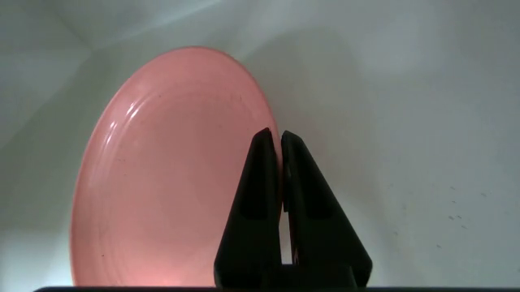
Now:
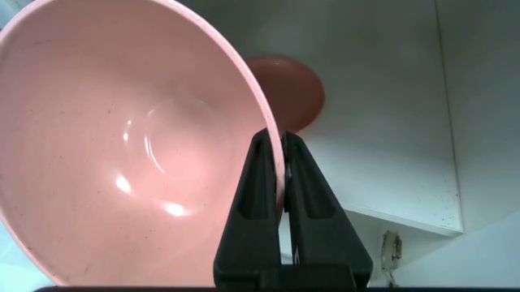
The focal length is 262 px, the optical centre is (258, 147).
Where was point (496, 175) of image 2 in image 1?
out of view
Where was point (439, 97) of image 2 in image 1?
out of view
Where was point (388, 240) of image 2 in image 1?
out of view
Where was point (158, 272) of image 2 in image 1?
out of view
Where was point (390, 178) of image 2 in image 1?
out of view
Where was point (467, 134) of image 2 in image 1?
out of view
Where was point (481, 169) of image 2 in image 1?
out of view
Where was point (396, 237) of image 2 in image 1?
out of view
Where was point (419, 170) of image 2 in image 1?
out of view
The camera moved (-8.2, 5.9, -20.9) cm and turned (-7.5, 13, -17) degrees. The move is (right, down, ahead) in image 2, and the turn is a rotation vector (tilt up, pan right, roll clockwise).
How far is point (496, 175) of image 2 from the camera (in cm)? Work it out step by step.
Same point in image 1: out of view, so can't triangulate
Depth by eye ~ 22.8 cm
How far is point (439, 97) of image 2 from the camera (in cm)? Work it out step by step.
Same point in image 1: out of view, so can't triangulate
Depth by eye ~ 34.3 cm
